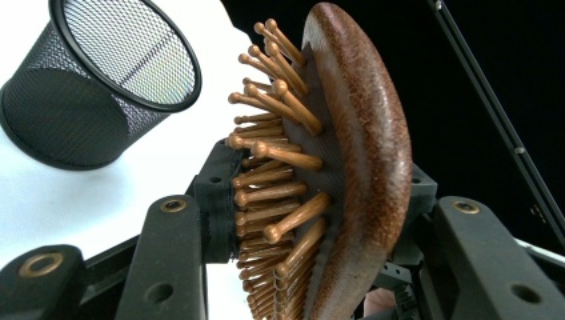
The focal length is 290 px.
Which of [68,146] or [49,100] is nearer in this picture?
[49,100]

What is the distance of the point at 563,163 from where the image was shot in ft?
2.92

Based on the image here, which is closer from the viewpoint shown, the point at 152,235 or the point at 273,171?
the point at 152,235

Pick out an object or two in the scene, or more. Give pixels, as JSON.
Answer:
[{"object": "wooden bristles", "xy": [273, 166]}]

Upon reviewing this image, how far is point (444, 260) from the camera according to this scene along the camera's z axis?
7.3 cm

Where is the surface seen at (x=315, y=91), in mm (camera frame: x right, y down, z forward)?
(10, -20, 85)

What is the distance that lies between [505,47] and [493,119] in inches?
8.93

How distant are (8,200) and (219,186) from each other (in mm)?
171

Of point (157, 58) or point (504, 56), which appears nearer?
point (157, 58)

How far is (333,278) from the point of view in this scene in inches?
2.85

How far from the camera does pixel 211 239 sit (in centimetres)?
8.4

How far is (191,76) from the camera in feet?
0.67

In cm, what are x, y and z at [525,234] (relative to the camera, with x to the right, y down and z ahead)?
(83.5, 25.4, 98.5)

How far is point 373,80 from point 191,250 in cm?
5.4

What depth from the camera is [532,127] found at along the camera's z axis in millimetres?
912

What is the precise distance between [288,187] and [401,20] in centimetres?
118.0

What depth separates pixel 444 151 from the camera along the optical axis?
3.530 feet

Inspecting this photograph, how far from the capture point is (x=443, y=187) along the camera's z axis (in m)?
1.11
